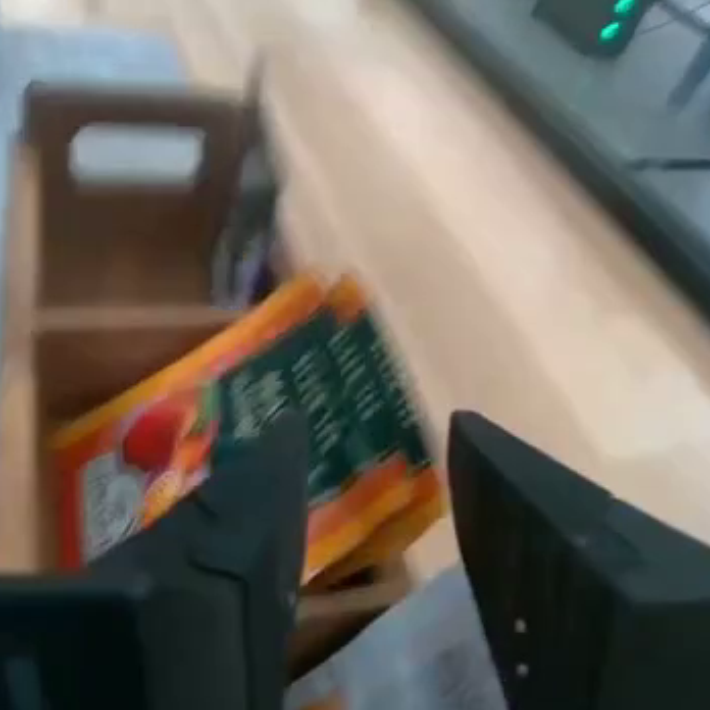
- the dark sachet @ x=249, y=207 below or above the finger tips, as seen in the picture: above
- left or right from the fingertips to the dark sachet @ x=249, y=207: left
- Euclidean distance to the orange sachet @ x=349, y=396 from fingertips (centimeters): 3.0
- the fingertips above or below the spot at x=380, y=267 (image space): below
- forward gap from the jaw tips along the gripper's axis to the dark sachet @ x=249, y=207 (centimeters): 10.0
